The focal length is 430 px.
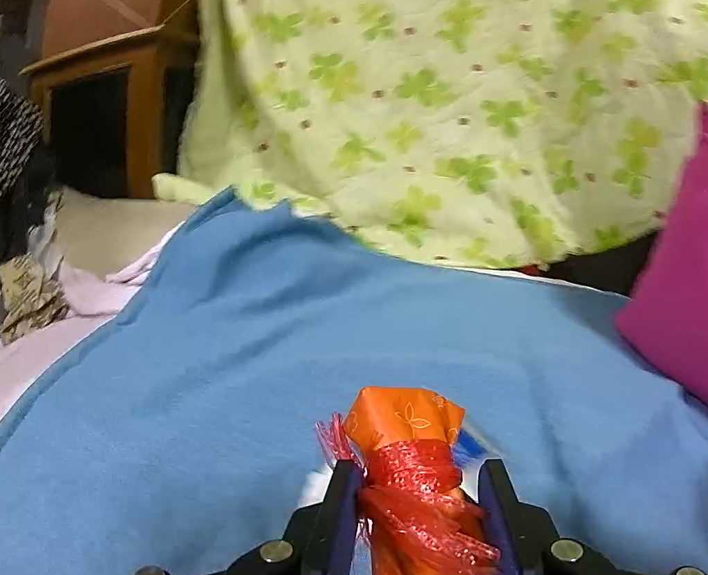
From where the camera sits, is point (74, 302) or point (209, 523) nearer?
point (209, 523)

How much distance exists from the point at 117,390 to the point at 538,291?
0.636m

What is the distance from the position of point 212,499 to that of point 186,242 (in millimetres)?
405

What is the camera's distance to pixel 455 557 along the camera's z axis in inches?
3.35

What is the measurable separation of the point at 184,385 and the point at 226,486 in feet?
0.434

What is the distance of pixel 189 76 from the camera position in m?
0.909

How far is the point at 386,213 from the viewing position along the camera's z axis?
32.64 inches

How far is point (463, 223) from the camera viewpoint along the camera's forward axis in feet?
2.744

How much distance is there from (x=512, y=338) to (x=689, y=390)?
0.246 meters

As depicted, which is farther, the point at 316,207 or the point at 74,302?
the point at 316,207

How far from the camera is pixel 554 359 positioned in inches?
17.76

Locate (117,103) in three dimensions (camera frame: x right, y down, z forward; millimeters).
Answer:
(-543, -437, 792)

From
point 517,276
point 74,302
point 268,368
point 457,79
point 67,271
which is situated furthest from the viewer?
point 457,79

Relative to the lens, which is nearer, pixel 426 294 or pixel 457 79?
pixel 426 294

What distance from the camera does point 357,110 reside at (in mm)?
891

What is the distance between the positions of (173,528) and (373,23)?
3.289 ft

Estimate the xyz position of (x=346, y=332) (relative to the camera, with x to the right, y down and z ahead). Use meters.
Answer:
(-0.009, 0.051, 0.482)

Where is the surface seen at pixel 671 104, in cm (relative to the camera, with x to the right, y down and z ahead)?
(53.7, -36.3, 55.3)

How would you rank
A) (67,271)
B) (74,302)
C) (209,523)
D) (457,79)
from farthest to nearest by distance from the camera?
1. (457,79)
2. (67,271)
3. (74,302)
4. (209,523)

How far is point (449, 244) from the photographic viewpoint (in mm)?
824

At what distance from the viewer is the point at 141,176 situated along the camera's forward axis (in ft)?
2.825

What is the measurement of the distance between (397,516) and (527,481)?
23.6 centimetres

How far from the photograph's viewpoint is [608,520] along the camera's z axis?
237mm
